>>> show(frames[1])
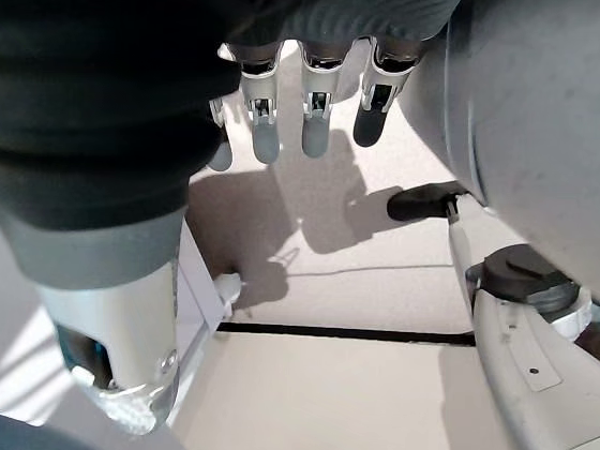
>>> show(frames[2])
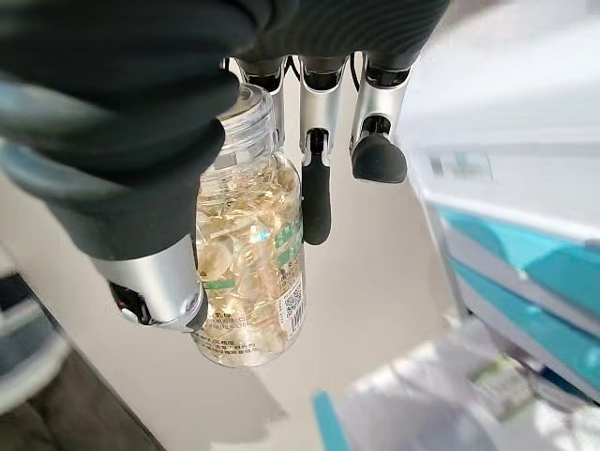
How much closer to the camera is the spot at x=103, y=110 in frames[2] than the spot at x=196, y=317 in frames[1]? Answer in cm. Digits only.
68.1

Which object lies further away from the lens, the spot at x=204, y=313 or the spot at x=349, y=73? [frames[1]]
spot at x=204, y=313

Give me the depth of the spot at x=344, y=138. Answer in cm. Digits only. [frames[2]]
57.3

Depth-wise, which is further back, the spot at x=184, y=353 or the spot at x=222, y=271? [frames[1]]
spot at x=222, y=271

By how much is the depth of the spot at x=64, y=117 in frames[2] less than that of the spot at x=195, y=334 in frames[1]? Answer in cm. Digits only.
68.1

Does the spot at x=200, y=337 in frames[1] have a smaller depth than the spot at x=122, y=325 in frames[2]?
no

